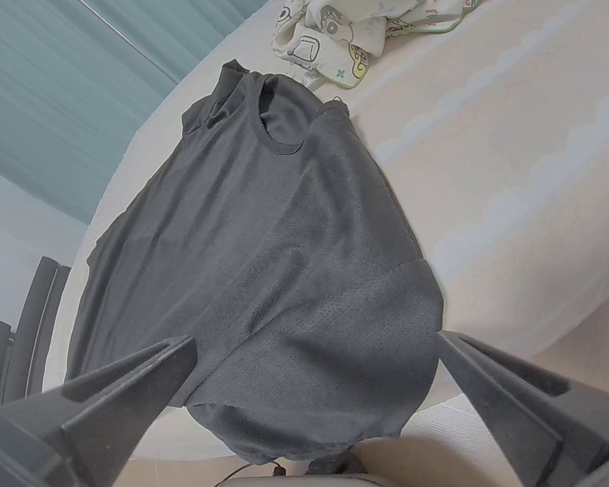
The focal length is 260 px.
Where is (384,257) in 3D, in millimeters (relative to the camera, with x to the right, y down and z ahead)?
(36, 7, 116)

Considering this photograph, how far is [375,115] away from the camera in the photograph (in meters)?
0.172

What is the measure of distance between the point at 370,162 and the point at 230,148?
0.178m

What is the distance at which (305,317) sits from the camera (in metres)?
0.129

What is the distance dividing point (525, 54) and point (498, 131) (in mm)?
76

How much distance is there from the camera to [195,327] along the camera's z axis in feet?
0.568

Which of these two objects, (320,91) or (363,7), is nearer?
(363,7)

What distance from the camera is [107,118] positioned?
55.82 inches

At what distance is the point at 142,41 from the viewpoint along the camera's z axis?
110.9 centimetres

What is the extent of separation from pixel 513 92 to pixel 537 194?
0.227ft

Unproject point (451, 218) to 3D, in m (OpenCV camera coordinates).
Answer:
(0.070, -0.010, 0.114)

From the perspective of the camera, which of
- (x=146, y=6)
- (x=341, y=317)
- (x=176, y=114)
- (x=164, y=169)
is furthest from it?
(x=146, y=6)

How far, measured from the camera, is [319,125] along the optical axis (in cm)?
16.9

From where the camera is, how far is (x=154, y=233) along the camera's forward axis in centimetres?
30.1

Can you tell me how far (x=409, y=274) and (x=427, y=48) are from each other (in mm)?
194

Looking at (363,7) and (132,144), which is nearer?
(363,7)

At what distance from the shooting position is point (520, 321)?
10.3 cm

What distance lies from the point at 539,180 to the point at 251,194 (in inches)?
7.51

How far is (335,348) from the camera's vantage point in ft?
0.395

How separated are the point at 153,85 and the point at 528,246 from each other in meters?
1.926

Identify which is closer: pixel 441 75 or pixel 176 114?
pixel 441 75

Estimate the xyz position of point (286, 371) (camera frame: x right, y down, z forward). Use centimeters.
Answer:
(-0.9, 6.6, 12.8)

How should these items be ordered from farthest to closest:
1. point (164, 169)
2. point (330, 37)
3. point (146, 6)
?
1. point (146, 6)
2. point (164, 169)
3. point (330, 37)
